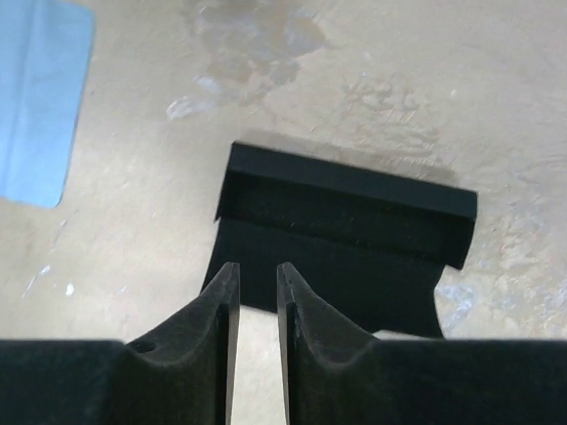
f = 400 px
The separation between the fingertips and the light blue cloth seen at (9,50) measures 240 mm.
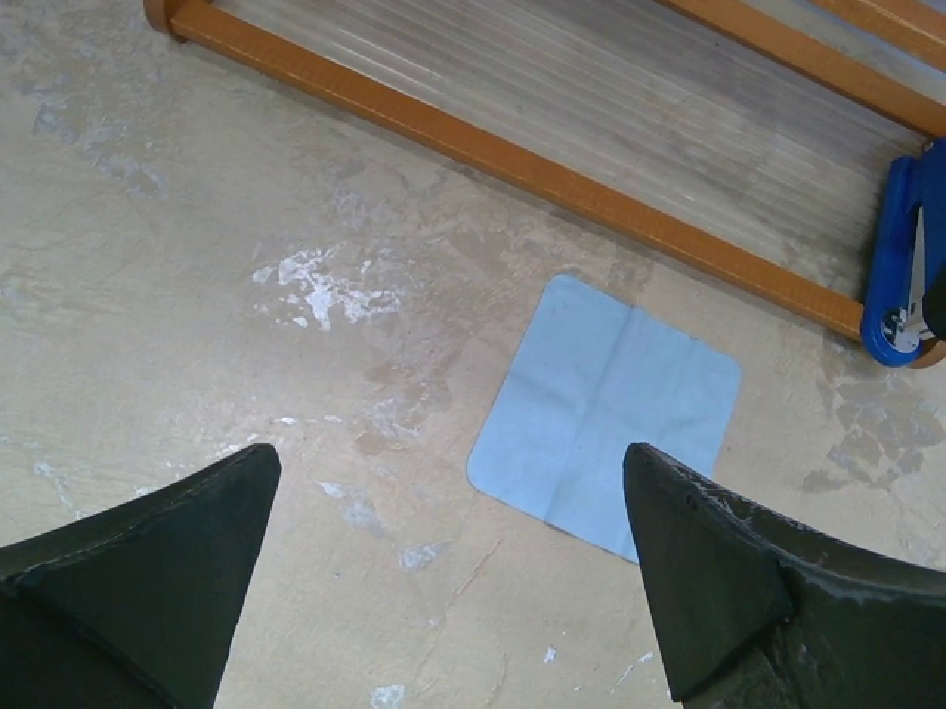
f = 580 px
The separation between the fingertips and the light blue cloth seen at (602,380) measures 201 mm.
